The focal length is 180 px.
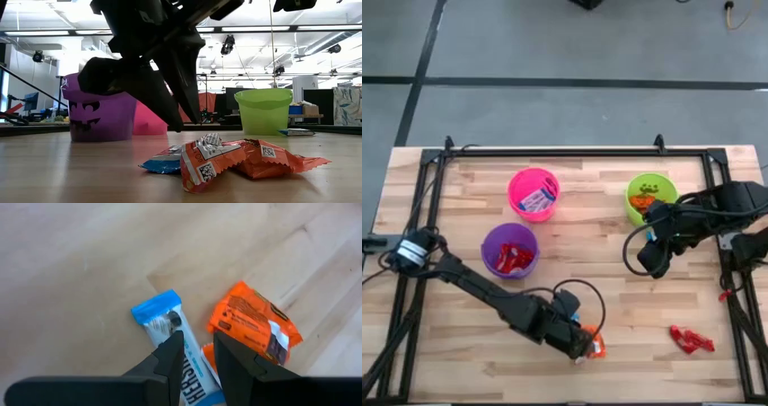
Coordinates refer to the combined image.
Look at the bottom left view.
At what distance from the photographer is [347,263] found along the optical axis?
195 mm

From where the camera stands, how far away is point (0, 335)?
0.338 ft

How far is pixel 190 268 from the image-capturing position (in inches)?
5.45

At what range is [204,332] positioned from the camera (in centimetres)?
14.1

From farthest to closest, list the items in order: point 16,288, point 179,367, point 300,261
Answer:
1. point 300,261
2. point 16,288
3. point 179,367

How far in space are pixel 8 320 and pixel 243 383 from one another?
129mm

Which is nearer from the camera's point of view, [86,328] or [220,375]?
[220,375]

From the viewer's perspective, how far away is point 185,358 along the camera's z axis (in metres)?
0.128

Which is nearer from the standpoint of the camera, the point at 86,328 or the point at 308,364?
the point at 86,328

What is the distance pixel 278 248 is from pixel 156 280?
0.379ft

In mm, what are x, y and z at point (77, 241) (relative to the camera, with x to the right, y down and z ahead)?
(-67, -41, 115)

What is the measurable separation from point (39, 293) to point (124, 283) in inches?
1.94

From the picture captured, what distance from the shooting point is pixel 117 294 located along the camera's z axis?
0.401 ft

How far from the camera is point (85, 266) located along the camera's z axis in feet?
0.381

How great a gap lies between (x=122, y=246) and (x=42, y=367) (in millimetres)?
91

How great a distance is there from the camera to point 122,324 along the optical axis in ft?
0.405

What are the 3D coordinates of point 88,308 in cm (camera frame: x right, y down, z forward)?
(-6.0, 0.1, 11.7)
